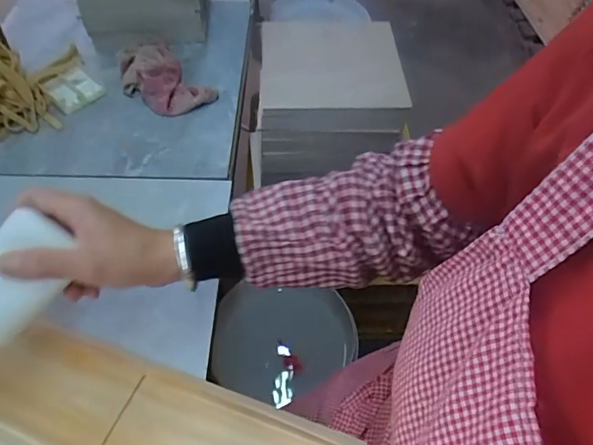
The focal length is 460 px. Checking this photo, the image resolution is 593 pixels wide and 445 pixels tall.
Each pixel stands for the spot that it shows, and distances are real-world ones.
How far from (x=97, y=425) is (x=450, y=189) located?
0.343 meters

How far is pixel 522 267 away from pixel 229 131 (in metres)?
0.462

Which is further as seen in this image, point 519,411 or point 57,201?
point 57,201

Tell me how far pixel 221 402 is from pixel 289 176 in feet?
1.179

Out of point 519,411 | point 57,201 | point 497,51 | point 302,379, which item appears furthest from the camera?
point 497,51

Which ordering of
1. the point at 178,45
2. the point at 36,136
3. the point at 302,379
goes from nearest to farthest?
the point at 36,136 < the point at 178,45 < the point at 302,379

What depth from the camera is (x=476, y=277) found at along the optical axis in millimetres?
235

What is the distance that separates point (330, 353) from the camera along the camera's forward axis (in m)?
0.828

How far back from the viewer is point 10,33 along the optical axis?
735mm

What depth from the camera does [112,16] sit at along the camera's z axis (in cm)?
66.3

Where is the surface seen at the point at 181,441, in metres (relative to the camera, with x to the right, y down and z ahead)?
(-0.095, 0.181, 0.379)

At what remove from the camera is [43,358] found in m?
0.415

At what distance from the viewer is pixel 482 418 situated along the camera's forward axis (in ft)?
0.650

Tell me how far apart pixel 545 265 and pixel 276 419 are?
0.273 m

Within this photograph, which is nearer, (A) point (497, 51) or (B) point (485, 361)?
(B) point (485, 361)

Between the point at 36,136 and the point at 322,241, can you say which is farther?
the point at 36,136

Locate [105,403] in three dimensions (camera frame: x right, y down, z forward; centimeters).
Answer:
(-16.4, 15.6, 39.6)

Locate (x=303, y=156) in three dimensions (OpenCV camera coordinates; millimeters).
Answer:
(10, -92, 645)

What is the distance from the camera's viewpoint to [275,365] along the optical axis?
826mm

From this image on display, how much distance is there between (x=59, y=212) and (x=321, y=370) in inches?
23.31

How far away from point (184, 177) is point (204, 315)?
0.195 meters

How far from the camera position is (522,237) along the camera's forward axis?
216 millimetres

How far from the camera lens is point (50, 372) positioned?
1.344 feet
